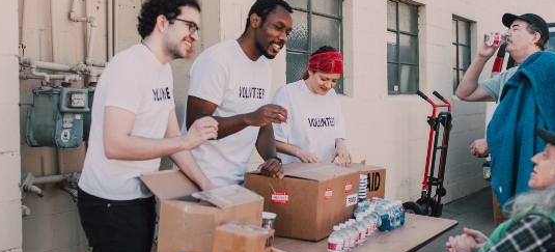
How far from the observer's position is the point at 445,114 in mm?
7068

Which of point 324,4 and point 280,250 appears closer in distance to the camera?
point 280,250

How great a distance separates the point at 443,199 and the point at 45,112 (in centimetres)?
598

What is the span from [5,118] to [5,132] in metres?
0.07

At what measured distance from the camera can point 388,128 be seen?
6984 mm

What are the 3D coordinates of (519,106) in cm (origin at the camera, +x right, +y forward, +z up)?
(140, 358, 11)

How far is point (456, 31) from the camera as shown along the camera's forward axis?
907cm

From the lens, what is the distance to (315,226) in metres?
2.92

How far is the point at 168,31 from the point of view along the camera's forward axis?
278 centimetres

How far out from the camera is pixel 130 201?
2697 millimetres

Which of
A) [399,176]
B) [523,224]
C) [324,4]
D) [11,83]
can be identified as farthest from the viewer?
[399,176]

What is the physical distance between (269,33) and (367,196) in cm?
108

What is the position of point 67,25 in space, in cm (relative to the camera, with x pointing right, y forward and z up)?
(-133, 406, 64)

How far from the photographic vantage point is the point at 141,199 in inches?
108

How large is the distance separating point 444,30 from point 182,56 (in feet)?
20.1

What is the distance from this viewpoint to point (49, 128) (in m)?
3.58

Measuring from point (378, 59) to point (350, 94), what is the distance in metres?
0.71

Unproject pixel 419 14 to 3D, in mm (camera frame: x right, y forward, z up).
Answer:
(1784, 7825, 1406)

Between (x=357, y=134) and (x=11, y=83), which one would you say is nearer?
(x=11, y=83)

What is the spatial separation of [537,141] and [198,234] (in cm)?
208

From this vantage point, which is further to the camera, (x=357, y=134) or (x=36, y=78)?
(x=357, y=134)

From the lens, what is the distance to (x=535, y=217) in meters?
2.27

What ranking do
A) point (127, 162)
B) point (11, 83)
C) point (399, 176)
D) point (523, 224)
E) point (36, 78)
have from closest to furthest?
point (523, 224)
point (127, 162)
point (11, 83)
point (36, 78)
point (399, 176)
